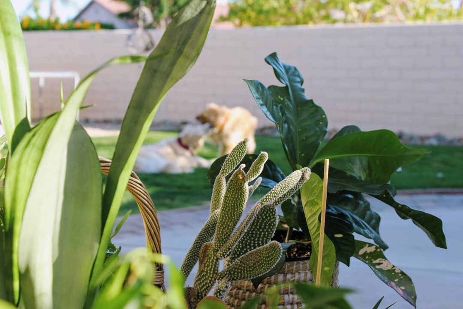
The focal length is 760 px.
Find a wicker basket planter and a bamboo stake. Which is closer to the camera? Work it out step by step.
Wicker basket planter: at (145, 216), depth ≈ 137.5 cm
Bamboo stake: at (323, 222), depth ≈ 124.5 cm
Comparison: 124.5 < 137.5
Closer: bamboo stake
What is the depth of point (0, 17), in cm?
109.1
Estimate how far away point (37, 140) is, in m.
1.011
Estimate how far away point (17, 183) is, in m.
1.036
